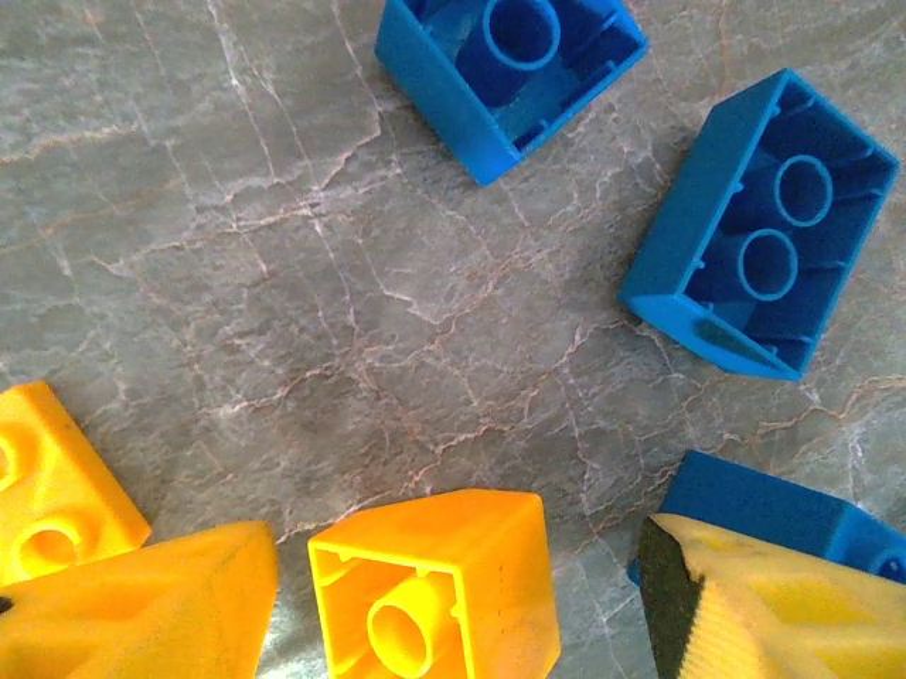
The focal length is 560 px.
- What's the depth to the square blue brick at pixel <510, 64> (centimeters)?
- 8.7 cm
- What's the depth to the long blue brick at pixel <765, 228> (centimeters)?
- 10.6 cm
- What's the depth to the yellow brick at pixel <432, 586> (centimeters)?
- 8.7 cm
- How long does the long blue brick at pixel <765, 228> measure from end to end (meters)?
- 0.052 m
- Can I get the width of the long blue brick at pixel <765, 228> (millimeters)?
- 36 mm
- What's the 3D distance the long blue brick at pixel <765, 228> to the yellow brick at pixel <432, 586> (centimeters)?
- 8.9 cm
